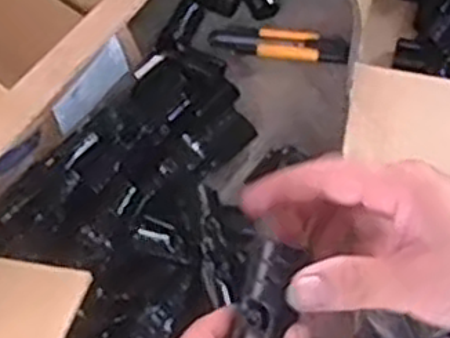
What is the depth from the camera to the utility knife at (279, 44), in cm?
94.4
